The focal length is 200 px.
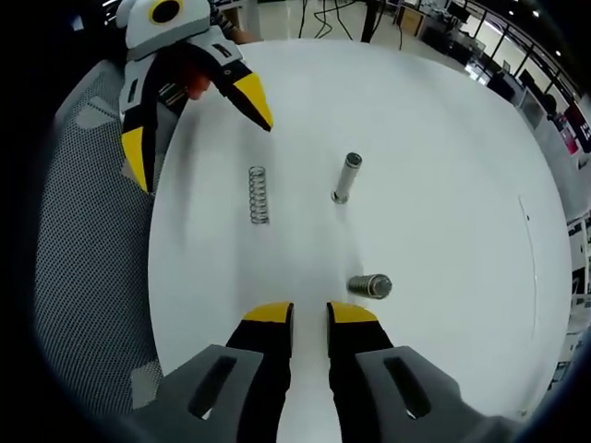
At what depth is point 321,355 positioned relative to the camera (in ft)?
0.43

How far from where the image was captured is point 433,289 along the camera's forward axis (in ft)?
0.49

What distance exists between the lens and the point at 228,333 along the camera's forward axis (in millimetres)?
138

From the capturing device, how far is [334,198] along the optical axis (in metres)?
0.18

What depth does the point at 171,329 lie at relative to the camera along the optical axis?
0.14m

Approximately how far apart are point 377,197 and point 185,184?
20.3 centimetres

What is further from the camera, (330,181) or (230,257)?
(330,181)

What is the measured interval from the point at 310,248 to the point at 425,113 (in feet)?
0.92

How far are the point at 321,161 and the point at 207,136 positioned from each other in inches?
5.76

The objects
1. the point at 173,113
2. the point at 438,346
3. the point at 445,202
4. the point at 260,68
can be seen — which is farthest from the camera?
the point at 260,68

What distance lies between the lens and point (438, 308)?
143 mm

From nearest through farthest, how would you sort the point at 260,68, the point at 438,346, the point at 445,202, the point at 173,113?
1. the point at 438,346
2. the point at 445,202
3. the point at 173,113
4. the point at 260,68

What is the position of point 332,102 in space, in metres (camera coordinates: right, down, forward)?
(0.041, -0.156, 0.229)

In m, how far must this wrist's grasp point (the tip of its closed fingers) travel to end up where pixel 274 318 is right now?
0.04

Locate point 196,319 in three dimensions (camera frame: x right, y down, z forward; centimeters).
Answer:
(-9.6, 9.1, 14.0)

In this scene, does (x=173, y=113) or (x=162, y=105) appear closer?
(x=162, y=105)

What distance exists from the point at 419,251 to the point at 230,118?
268 millimetres

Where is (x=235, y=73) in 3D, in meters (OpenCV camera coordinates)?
(-0.052, -0.113, 0.115)

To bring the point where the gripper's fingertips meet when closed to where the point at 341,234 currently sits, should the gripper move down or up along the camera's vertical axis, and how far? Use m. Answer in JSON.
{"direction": "up", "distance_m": 0.048}

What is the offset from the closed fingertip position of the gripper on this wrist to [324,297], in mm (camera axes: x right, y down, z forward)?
(14, 2, 25)

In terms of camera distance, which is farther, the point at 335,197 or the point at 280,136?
the point at 280,136

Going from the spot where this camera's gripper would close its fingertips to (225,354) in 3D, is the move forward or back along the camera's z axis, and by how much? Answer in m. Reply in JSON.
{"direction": "back", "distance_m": 0.071}

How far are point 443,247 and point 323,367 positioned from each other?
164 millimetres

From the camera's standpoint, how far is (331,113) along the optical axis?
0.22 metres

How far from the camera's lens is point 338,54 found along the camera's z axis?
0.954 feet

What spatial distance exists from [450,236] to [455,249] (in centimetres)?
1.6

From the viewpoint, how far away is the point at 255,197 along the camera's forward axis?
0.18m
